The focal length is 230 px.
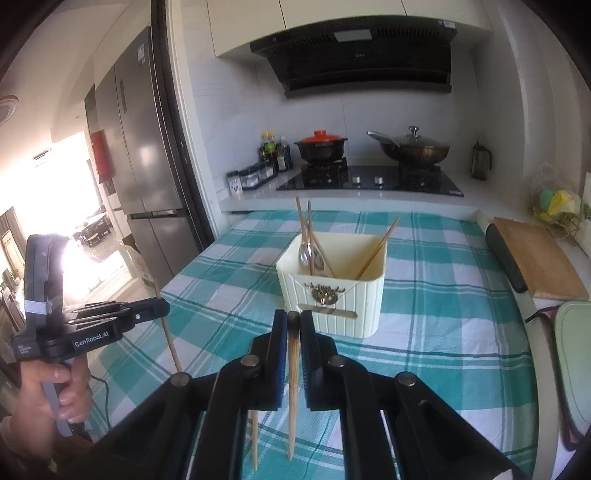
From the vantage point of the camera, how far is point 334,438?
8.52 inches

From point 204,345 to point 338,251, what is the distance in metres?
0.307

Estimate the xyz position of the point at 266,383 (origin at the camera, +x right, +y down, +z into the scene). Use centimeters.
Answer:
(-0.9, 4.7, 7.3)

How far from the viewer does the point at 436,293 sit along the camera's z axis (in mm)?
383

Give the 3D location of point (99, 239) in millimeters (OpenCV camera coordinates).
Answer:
(-4265, -350, 3666)

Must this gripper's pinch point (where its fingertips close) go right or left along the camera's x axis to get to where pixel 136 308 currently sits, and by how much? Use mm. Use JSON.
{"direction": "left", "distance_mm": 151}

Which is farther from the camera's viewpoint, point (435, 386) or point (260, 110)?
point (260, 110)

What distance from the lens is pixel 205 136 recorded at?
82.7cm

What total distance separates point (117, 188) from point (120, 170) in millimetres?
210

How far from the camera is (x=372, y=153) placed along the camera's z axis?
111.2 centimetres

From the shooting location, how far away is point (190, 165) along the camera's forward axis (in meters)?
0.825

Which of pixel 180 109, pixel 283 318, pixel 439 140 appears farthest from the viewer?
pixel 439 140

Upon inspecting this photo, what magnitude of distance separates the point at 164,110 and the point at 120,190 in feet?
2.810

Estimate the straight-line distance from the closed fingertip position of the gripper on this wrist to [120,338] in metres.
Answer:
0.149

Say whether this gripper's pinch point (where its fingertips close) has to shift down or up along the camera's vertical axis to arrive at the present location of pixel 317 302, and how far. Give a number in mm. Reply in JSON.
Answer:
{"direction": "down", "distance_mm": 34}

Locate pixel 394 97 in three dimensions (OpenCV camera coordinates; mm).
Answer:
(534, -824, 880)

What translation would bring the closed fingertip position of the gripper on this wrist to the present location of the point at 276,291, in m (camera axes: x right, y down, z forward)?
(-0.035, 0.041, 0.355)

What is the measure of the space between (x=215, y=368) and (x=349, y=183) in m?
0.791

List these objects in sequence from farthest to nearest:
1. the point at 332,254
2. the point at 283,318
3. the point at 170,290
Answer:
the point at 170,290
the point at 332,254
the point at 283,318

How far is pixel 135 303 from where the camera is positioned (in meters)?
0.185

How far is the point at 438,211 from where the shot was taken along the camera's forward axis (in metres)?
0.613

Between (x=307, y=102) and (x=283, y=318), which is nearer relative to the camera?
(x=283, y=318)

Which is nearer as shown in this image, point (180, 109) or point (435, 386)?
point (435, 386)

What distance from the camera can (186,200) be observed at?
929 millimetres

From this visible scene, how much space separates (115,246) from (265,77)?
4377 millimetres

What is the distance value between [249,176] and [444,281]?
0.892 m

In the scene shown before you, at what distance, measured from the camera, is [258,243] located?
68.3 cm
